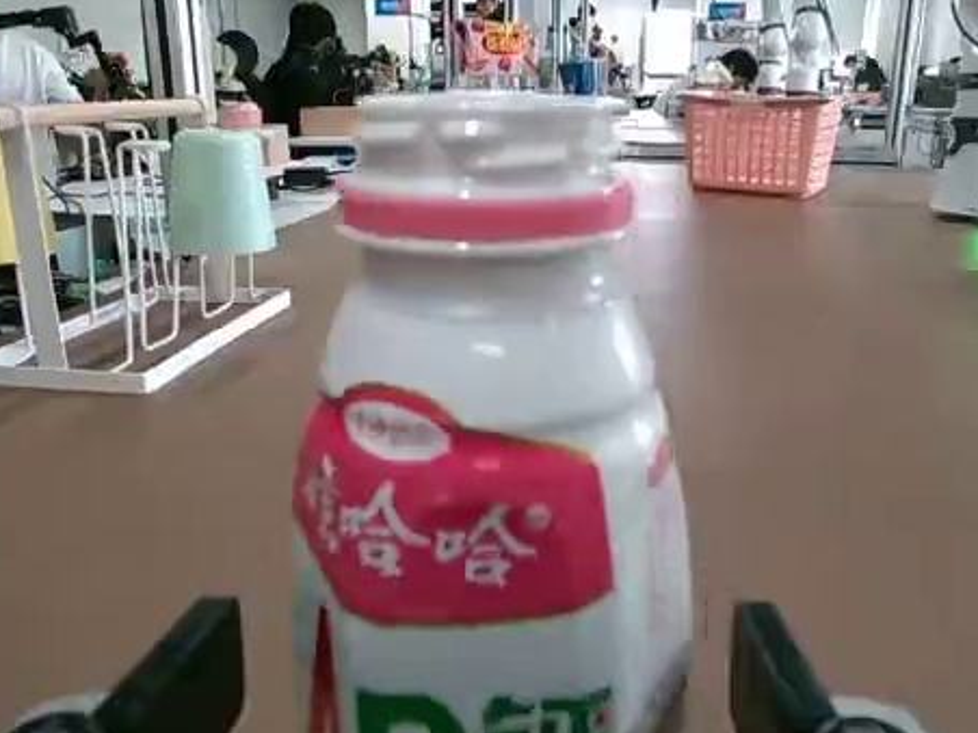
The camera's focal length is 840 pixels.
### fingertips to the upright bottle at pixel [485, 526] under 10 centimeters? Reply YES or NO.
YES

